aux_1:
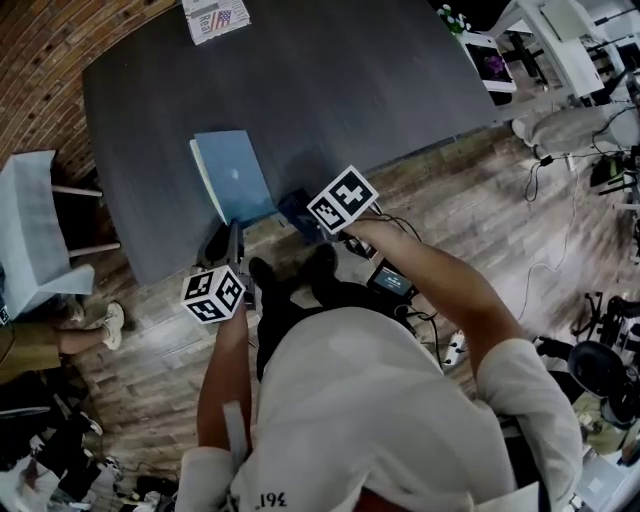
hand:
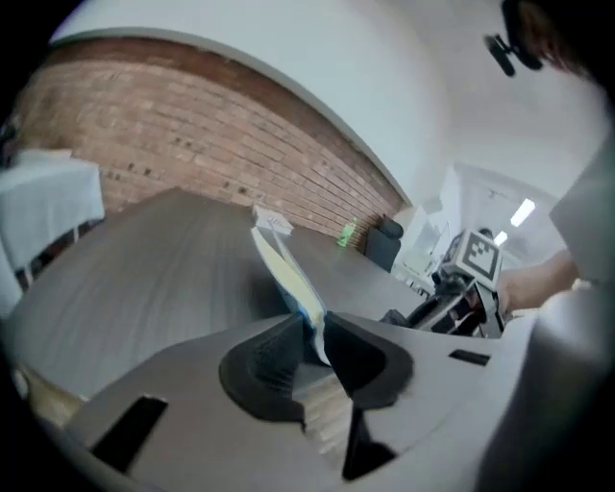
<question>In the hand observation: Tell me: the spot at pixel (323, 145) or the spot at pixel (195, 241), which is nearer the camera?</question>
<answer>The spot at pixel (195, 241) is in front.</answer>
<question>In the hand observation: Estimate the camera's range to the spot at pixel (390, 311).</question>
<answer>Somewhere near 173 mm.</answer>
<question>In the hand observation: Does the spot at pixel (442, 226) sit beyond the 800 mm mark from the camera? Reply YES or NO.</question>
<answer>YES</answer>
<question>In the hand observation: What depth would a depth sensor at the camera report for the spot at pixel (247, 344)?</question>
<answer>Looks like 63 mm.</answer>
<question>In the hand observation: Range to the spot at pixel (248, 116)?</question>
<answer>Looks like 551 mm.</answer>
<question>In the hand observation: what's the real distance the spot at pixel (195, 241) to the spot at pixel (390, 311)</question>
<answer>roughly 387 mm</answer>
